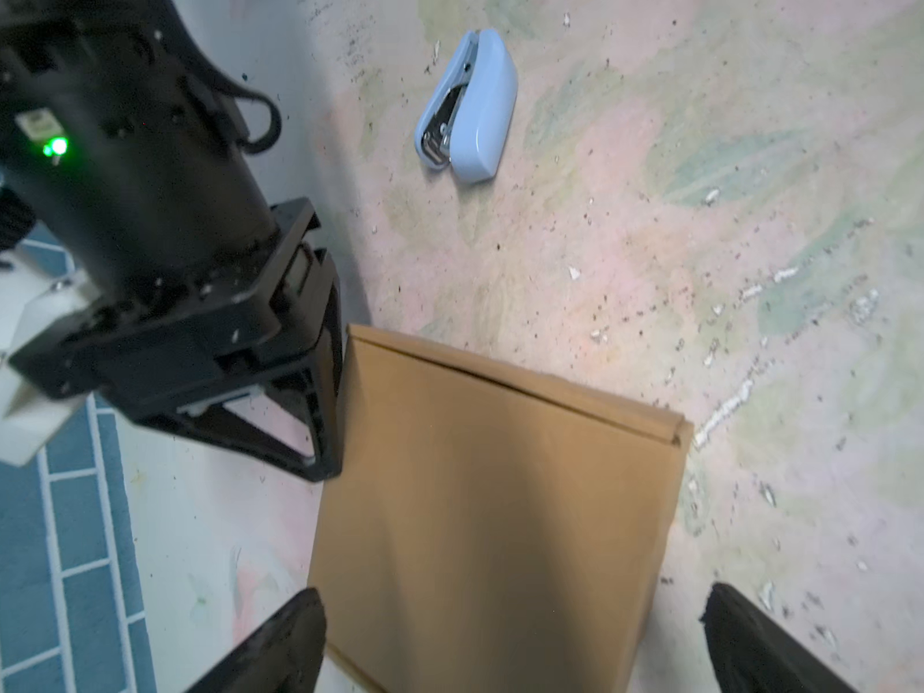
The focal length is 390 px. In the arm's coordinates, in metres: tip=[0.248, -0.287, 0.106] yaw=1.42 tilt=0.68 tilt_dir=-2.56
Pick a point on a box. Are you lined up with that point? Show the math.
Box: at (494, 510)
Spot straight below the gripper: (574, 534)
Gap right in the picture: about -0.032 m
Gap up in the picture: about 0.004 m
Picture right, in the arm's axes = (cos(yaw), sin(yaw)) = (cos(1.42), sin(1.42)) = (0.150, 0.989)
Picture up, in the arm's axes = (-sin(yaw), cos(yaw)) = (-0.989, 0.150)
Move = gap right * picture right + gap up * picture up = -0.032 * (0.150, 0.989) + 0.004 * (-0.989, 0.150) = (-0.009, -0.031) m
Target = tip + move = (0.248, -0.287) + (-0.009, -0.031) = (0.239, -0.318) m
Length of the move = sqrt((-0.009)^2 + (-0.031)^2) = 0.032 m
Lined up (within 0.02 m)? 0.032 >= 0.02, so no
